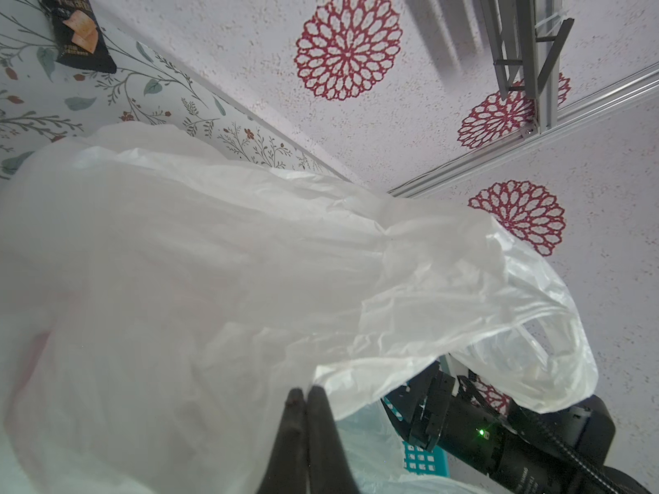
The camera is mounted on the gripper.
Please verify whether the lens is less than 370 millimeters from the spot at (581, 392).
Yep
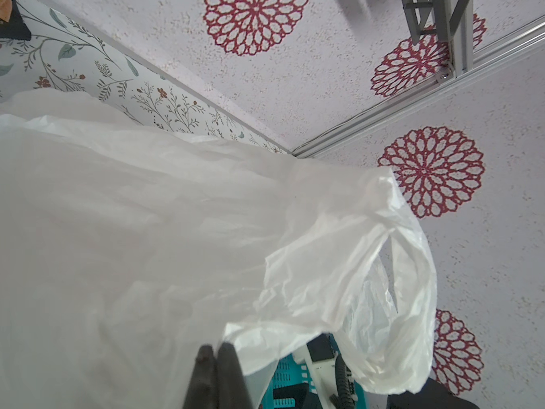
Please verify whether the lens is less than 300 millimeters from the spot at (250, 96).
Nope
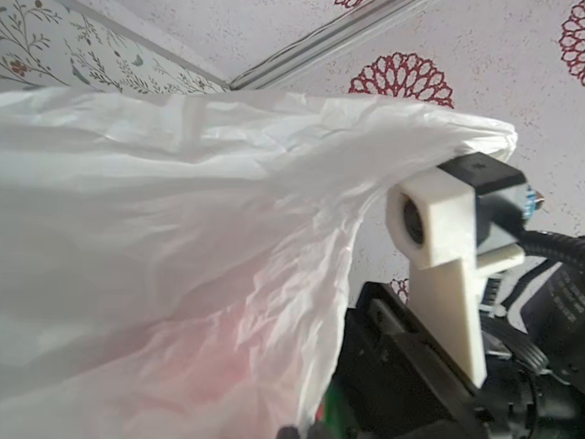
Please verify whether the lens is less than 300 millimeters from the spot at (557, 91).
Nope
